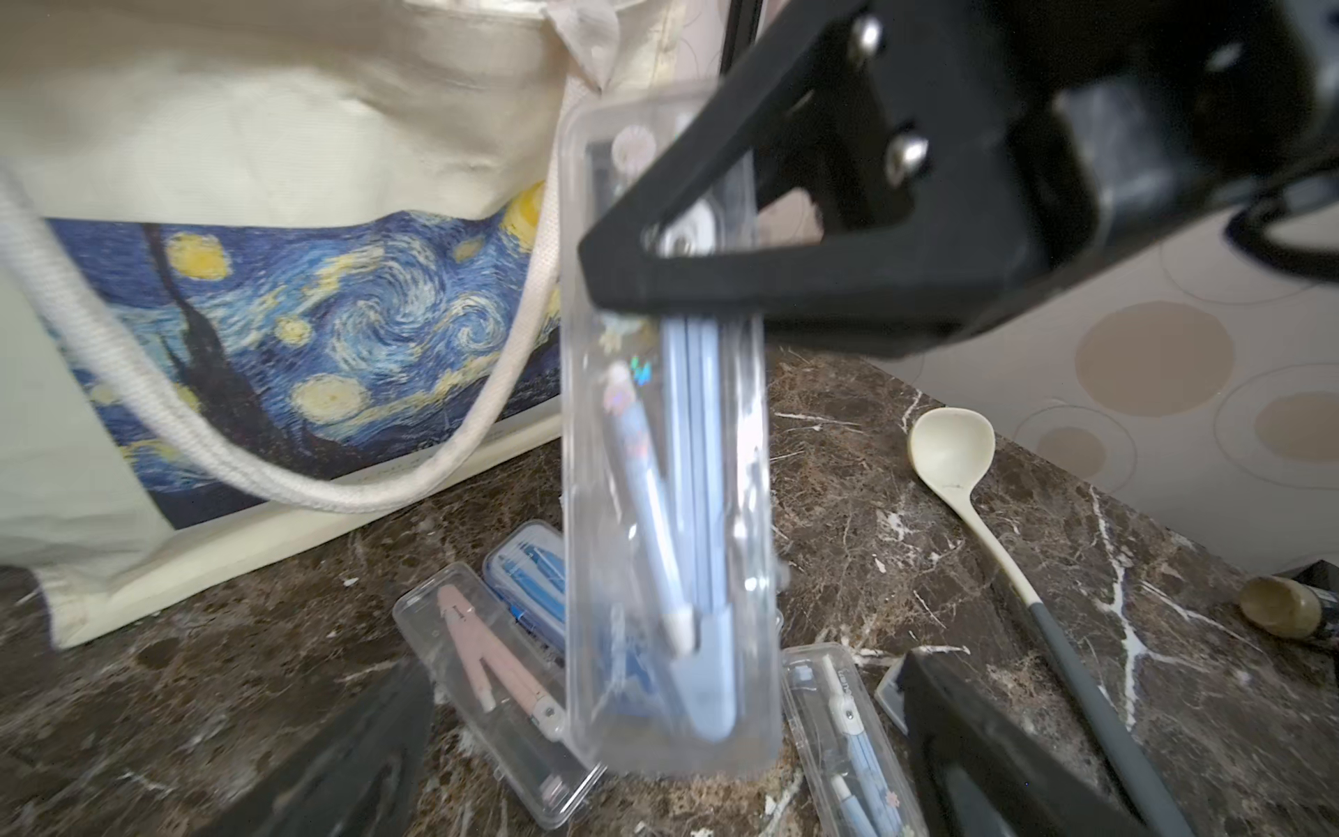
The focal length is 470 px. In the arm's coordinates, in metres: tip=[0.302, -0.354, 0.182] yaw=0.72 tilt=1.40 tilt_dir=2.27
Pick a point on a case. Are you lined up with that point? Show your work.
Case: at (674, 508)
Spot straight below the gripper: below the picture
Gap right in the picture ≈ -0.001 m
Gap up in the picture ≈ 0.021 m
Picture right, in the arm's axes = (cos(yaw), sin(yaw)) = (cos(0.72), sin(0.72)) = (0.752, 0.659)
Picture up, in the arm's axes = (-sin(yaw), cos(yaw)) = (-0.659, 0.752)
Move = gap right × picture right + gap up × picture up = -0.001 × (0.752, 0.659) + 0.021 × (-0.659, 0.752) = (-0.015, 0.015) m
Goal = tip + move = (0.302, -0.354) + (-0.015, 0.015) = (0.287, -0.339) m
Distance to move = √((-0.015)² + 0.015²) = 0.021 m
Lined up (within 0.02 m)? 0.021 ≥ 0.02, so no
